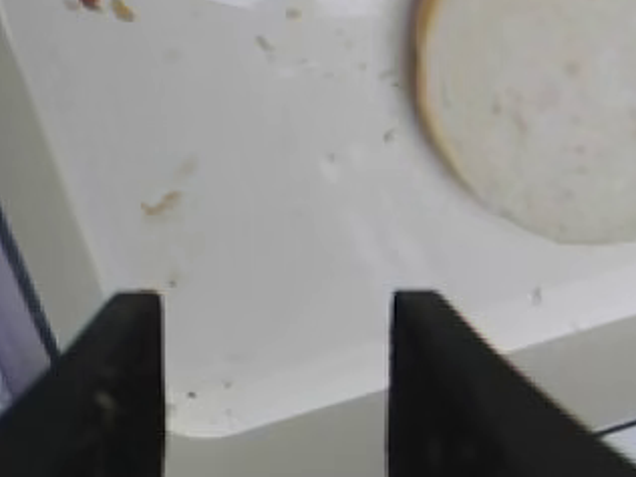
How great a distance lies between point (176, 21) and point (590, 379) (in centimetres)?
14.2

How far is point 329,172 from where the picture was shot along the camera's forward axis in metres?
0.218

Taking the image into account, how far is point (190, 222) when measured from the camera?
0.711 feet

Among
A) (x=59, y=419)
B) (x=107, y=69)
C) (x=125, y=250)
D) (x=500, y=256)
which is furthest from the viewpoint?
(x=500, y=256)

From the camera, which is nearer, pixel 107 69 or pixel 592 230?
pixel 107 69

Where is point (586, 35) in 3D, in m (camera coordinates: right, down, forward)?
(0.054, -0.041, 0.199)

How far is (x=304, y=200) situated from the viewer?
220 mm

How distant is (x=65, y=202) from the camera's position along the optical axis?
0.205 m

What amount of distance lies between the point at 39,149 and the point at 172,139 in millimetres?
27

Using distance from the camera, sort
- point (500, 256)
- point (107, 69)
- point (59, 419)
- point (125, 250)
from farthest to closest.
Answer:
point (500, 256), point (125, 250), point (107, 69), point (59, 419)

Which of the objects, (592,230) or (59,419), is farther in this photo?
(592,230)

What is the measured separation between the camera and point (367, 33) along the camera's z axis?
0.654 ft

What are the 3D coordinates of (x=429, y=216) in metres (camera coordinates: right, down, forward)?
(0.026, -0.005, 0.231)

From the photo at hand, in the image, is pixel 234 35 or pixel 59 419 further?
pixel 234 35

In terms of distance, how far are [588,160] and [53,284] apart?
0.394 feet

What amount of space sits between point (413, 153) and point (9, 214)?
0.089 m

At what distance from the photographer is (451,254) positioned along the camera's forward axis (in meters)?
0.240

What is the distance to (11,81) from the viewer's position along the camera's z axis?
0.186 meters

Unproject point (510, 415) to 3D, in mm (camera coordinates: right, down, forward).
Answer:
(17, 15, 89)

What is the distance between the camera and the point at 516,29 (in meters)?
0.198

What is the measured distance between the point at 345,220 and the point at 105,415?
140 millimetres

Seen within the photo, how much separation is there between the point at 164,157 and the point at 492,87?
0.229 ft

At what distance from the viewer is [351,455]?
25.3 cm
